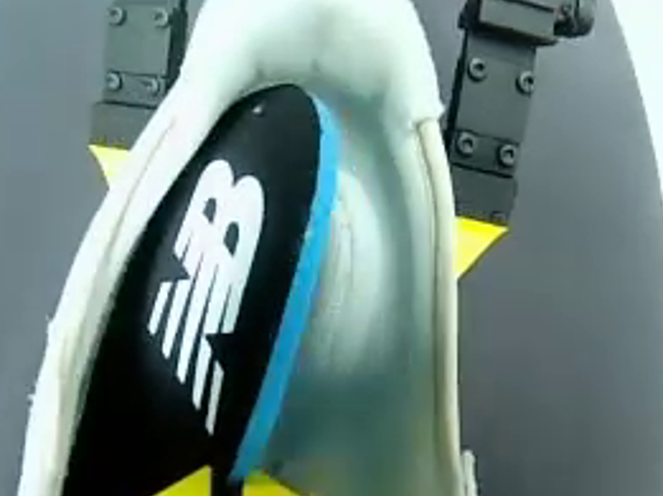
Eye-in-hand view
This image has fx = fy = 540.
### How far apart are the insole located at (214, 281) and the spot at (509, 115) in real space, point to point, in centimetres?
9.0 cm

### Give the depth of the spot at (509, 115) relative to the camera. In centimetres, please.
13.9 cm

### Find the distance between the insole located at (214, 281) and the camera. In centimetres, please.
11.5 cm

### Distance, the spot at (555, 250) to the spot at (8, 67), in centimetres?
25.6 cm

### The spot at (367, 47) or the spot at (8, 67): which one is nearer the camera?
the spot at (367, 47)

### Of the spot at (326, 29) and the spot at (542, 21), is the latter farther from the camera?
yep

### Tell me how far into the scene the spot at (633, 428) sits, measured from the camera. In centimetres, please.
18.7 cm

